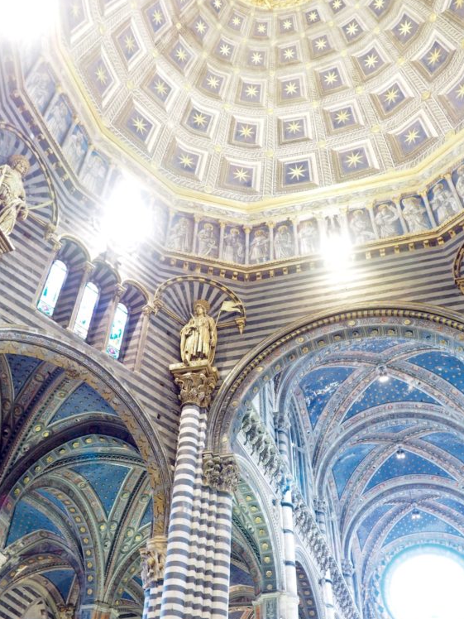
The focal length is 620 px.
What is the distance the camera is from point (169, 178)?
2055 centimetres

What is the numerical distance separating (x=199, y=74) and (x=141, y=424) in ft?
44.0

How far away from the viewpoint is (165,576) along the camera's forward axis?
1222cm

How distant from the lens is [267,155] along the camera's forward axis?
2207cm

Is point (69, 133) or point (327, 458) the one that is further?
point (327, 458)

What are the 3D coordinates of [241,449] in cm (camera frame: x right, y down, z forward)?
(25, 387, 1703)

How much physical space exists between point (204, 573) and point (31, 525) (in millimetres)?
10642

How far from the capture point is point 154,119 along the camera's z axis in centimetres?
2093

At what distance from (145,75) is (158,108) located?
110 cm

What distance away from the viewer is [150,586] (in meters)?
12.7

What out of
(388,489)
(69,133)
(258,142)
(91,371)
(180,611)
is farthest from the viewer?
(388,489)

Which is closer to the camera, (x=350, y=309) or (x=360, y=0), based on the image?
(x=350, y=309)

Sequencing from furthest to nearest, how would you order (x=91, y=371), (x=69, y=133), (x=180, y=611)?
(x=69, y=133), (x=91, y=371), (x=180, y=611)

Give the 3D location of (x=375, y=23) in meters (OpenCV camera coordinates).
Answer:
(4.88, -9.68, 22.09)

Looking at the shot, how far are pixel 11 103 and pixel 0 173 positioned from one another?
225cm

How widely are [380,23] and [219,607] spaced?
1919cm

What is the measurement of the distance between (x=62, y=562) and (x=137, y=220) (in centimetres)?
1310

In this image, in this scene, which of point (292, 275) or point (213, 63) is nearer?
point (292, 275)

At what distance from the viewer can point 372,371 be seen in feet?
78.3

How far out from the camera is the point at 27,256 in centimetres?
1489

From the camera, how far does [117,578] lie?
64.5 feet

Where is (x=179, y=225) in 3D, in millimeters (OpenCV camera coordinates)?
(-1628, -2596, 19674)

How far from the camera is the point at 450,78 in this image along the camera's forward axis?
20.2 m
